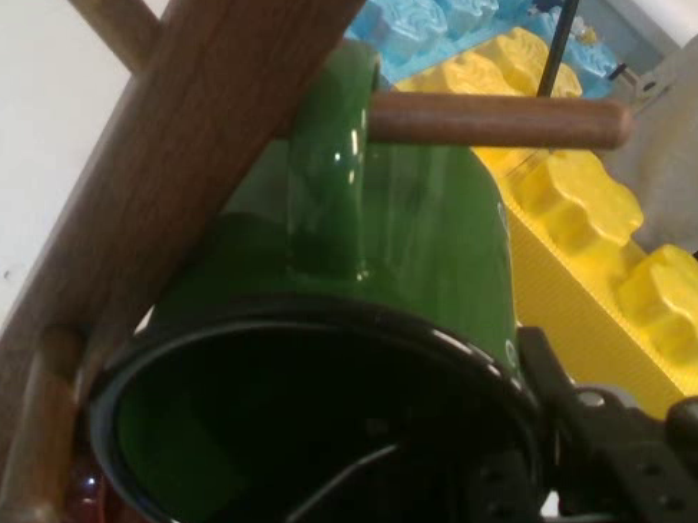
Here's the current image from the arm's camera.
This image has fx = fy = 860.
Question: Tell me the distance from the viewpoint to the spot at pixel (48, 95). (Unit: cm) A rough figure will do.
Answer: Its depth is about 49 centimeters.

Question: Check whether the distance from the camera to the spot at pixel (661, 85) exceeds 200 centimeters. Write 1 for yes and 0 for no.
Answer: 0

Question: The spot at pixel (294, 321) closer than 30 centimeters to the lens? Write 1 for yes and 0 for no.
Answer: 1

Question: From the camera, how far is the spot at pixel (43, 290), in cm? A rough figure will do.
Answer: Roughly 18 centimeters.

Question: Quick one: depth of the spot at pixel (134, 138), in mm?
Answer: Its depth is about 148 millimeters.

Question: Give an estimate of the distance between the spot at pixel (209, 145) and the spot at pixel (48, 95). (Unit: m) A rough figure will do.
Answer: Roughly 0.38 meters.

